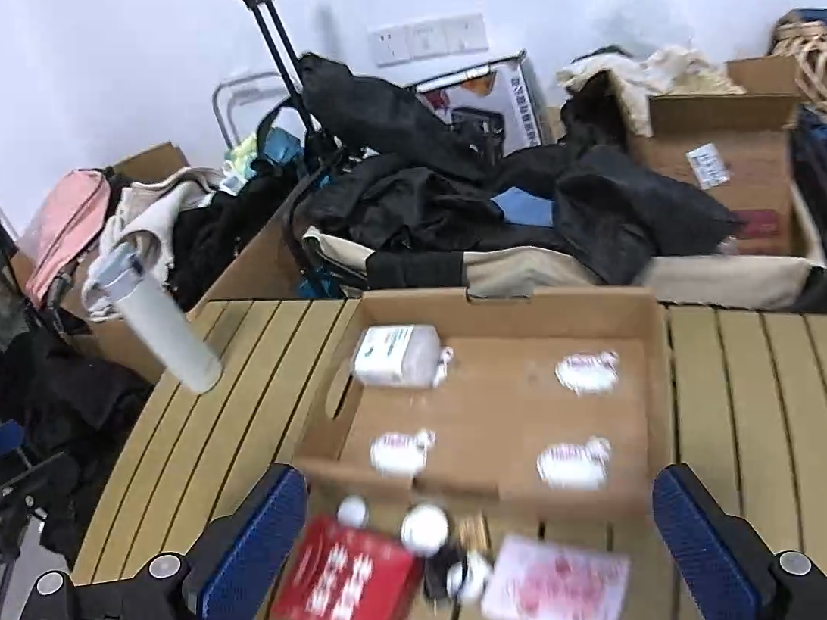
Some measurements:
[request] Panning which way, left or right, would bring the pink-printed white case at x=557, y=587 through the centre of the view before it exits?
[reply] right
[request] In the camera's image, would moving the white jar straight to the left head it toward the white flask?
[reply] yes
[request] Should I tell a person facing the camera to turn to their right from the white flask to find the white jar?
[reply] no
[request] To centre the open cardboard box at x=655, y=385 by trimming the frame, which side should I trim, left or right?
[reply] left
